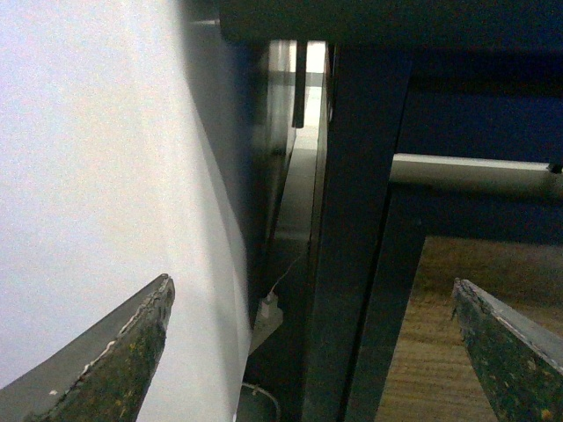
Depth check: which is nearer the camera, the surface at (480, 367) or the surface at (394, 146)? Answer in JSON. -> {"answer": "surface at (480, 367)"}
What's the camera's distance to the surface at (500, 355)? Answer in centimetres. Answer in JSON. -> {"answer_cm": 8.1}
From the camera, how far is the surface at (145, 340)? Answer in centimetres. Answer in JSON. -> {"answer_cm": 8.3}
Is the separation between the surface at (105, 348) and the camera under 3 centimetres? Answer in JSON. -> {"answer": false}
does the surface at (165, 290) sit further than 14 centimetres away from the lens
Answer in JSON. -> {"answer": false}
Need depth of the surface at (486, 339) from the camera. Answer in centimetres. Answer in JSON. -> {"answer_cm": 8.5}
